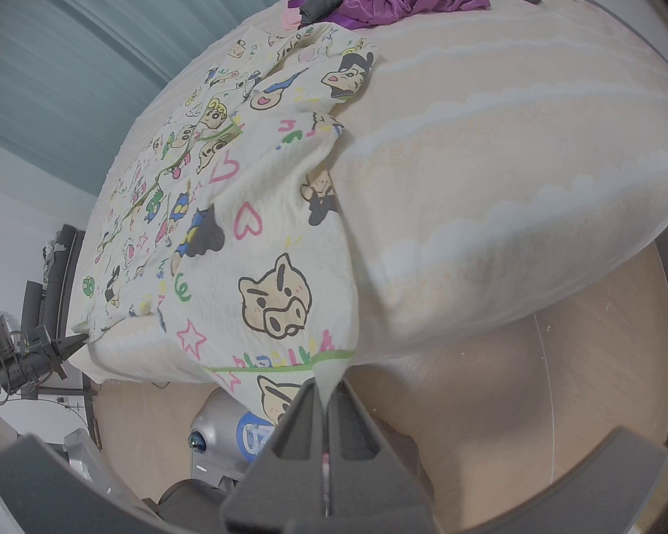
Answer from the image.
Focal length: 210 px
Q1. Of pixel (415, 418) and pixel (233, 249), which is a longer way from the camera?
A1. pixel (415, 418)

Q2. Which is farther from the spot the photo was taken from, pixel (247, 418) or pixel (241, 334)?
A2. pixel (247, 418)

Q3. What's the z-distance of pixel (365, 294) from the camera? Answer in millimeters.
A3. roughly 101 mm

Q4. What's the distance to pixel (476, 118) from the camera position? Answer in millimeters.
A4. roughly 97 mm

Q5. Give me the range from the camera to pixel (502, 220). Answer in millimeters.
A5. roughly 85 mm

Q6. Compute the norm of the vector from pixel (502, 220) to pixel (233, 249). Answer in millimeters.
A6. roughly 138 mm

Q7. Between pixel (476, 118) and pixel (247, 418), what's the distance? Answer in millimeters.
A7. roughly 430 mm

